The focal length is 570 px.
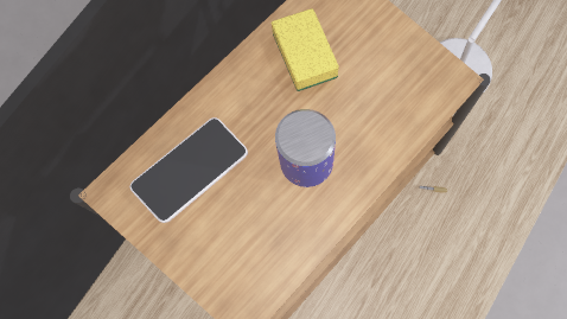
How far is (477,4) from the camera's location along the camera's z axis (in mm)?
1253

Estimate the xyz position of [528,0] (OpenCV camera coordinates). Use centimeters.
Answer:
(55.5, -36.4, 125.1)

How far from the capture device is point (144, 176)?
80.5 centimetres

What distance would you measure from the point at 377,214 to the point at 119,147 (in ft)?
1.845

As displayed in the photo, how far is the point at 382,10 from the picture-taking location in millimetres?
873

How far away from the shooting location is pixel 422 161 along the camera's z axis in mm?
1145

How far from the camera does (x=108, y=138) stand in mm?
1211

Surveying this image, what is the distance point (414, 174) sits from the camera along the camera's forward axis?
3.732ft

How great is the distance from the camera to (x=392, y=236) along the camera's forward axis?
3.637 feet

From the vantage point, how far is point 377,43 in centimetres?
85.7

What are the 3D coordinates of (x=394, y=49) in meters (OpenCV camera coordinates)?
(0.167, -0.166, 0.853)

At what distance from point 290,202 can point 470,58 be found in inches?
24.70

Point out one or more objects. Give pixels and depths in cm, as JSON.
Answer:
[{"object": "can", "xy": [305, 147], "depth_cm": 69.8}, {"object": "phone", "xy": [189, 170], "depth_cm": 80.4}]
